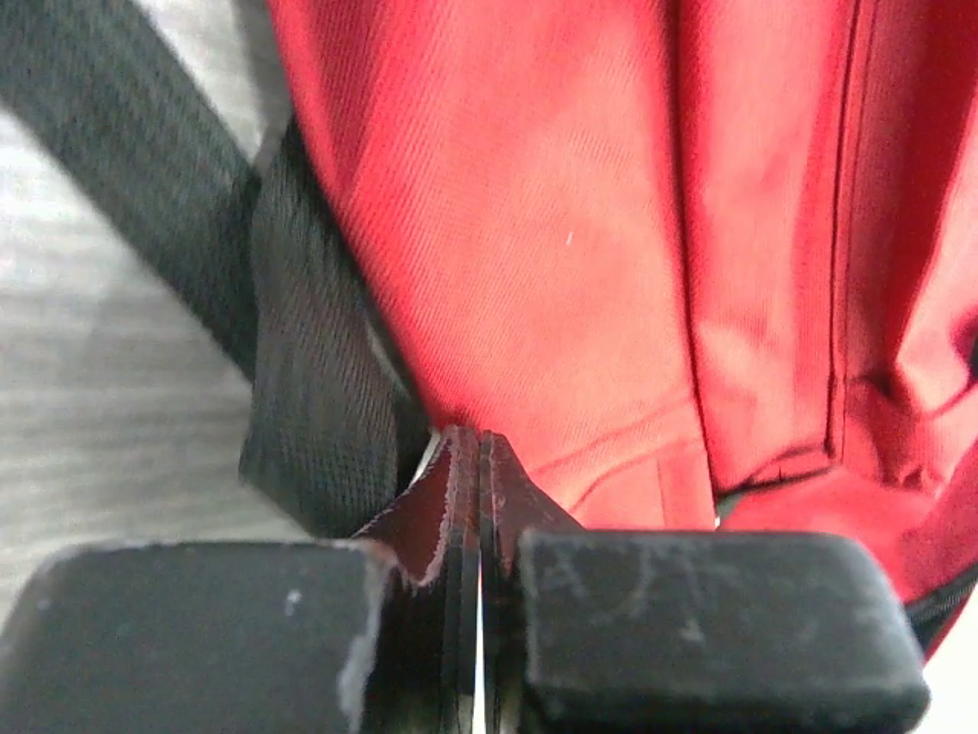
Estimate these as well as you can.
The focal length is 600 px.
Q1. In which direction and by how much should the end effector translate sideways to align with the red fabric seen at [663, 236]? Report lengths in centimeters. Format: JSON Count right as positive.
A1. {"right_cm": 5.3}

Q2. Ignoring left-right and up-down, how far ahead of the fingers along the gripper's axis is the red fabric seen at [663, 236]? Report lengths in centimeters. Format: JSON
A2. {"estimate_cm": 5.6}

